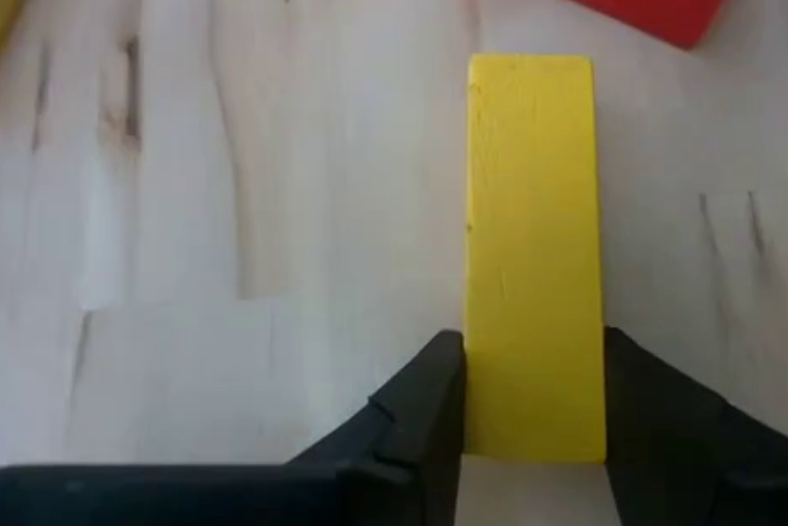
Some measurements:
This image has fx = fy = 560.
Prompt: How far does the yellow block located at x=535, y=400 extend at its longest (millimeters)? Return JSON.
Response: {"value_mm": 67}

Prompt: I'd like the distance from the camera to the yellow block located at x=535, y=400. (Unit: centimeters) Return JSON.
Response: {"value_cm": 8.6}

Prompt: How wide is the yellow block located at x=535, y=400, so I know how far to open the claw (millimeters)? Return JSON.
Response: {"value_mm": 21}

